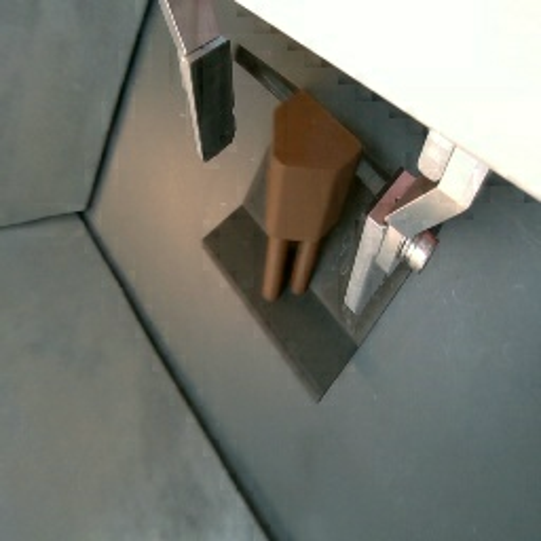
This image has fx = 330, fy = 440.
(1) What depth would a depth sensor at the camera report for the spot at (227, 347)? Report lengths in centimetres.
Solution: 29.0
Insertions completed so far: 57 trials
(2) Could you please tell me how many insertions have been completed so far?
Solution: 57 trials
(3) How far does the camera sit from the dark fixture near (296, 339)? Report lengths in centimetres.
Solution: 22.0
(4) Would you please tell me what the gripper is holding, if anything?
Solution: Nothing clearly; its fingers look open
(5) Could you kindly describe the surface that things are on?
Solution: It is a plain, smooth grey surface with dark seams between its panels.
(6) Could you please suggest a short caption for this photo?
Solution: Brown two-pronged piece between gripper fingers
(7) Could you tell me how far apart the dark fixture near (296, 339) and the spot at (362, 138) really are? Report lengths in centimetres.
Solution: 10.8
